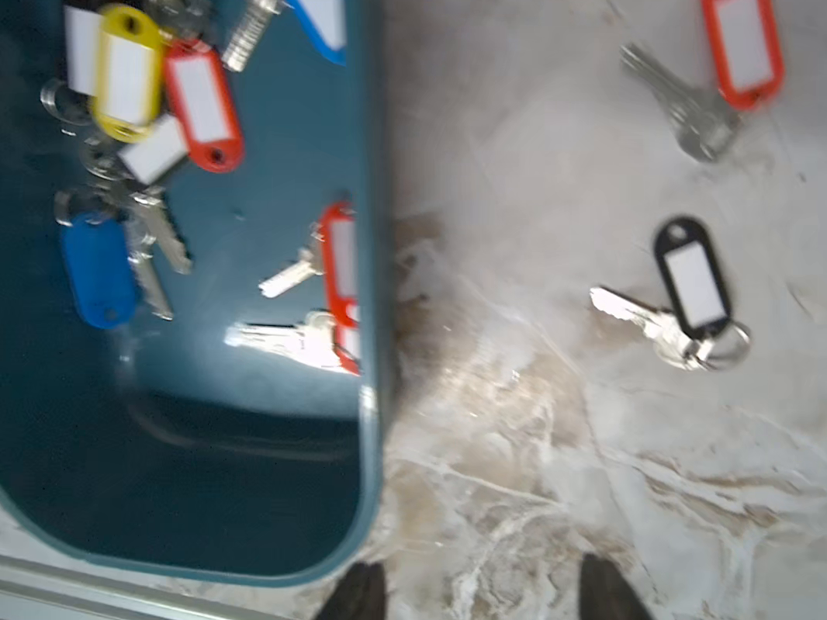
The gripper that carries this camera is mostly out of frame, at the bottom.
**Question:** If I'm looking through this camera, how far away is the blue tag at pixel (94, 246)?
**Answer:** Around 225 mm.

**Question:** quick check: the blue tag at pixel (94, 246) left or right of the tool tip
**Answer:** Left.

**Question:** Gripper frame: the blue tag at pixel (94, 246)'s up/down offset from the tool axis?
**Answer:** Up 4 mm.

